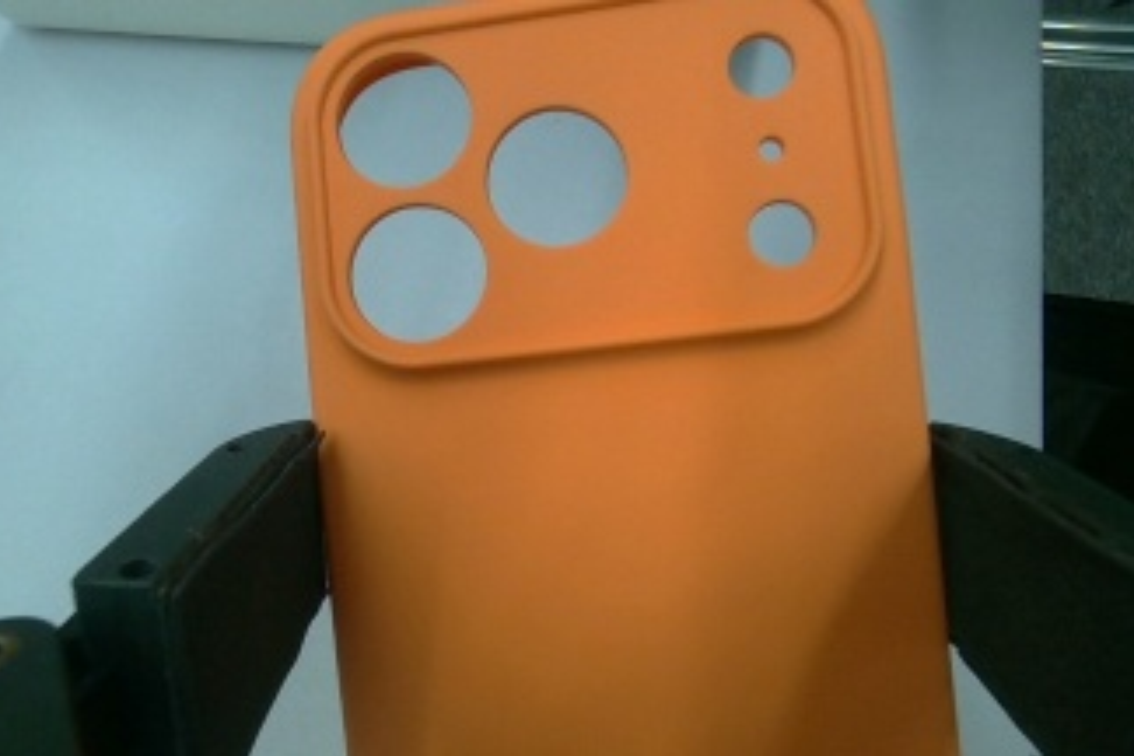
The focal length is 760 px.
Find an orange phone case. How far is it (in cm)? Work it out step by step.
Location: (642, 621)
Endpoints: (322, 459), (921, 400)
Size in pixels = sqrt((921 - 322)**2 + (459 - 400)**2) = 602 px
Actual size ~ 6.8 cm
Depth = focal length * actual size / size in pixels = 760 * 6.8 / 602 = 8.6 cm
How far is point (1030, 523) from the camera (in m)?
0.069
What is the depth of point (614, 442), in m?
0.085
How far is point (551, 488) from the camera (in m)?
0.085
